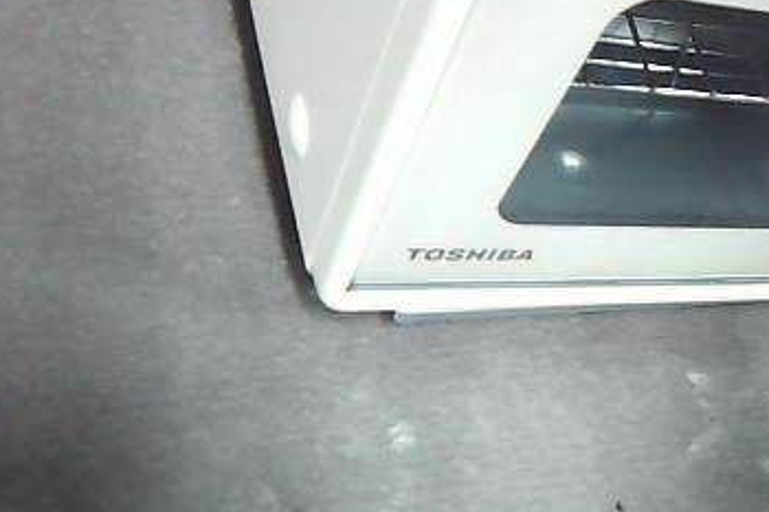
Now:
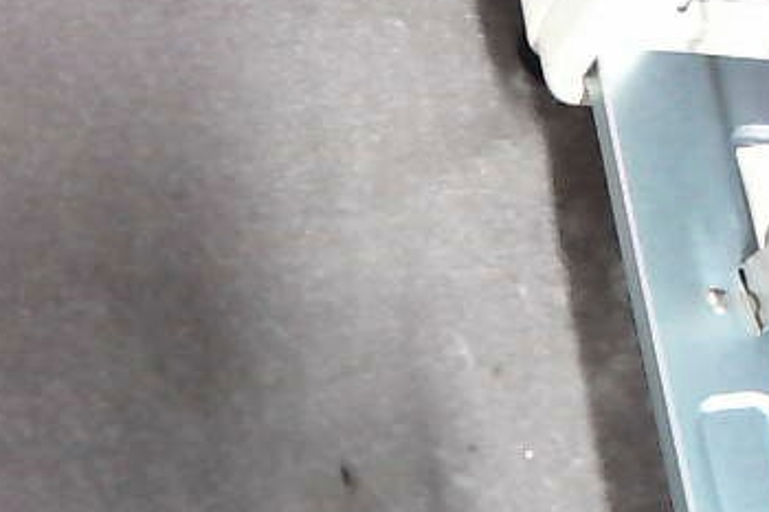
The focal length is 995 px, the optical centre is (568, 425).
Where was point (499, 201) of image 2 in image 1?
[300, 385]
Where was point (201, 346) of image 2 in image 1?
[61, 510]
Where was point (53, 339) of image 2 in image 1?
out of view
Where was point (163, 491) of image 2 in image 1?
out of view
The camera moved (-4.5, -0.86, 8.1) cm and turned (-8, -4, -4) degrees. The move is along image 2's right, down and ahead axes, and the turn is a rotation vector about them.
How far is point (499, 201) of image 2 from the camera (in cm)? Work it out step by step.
Same point in image 1: (300, 385)
Lens distortion: small
Corrected for the turn = (300, 385) rotated by (8, 4, 4) degrees = (378, 230)
Parallax in x = 378 - 499 = -121 px
Pixels from centre = 378 - 568 = -190 px
Depth = (focal length · move right - pixels from centre · move ahead) / parallax = (995 · (-4.5) - (-190) · 8.1) / (-121) = (-4477.5 - (-1539)) / (-121) = -2938.5 / (-121) = 24.3 cm
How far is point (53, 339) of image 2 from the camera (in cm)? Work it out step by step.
Same point in image 1: out of view, so can't triangulate
Estimated depth ≈ 19.6 cm
